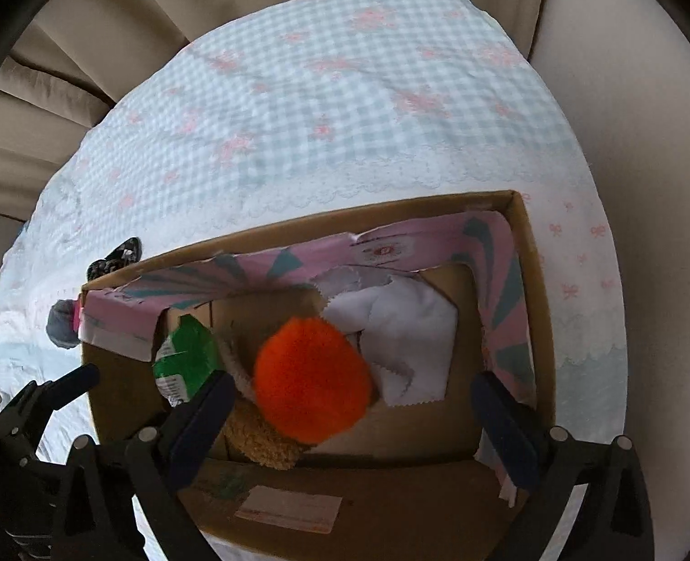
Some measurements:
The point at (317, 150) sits 8.8 inches from the camera.
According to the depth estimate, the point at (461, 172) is 7.5 inches from the camera.
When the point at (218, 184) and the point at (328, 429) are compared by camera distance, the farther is the point at (218, 184).
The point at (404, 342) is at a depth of 6.9 inches.
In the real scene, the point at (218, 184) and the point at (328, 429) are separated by 9.4 inches, point to point.
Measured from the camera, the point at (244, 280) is 6.8 inches away.
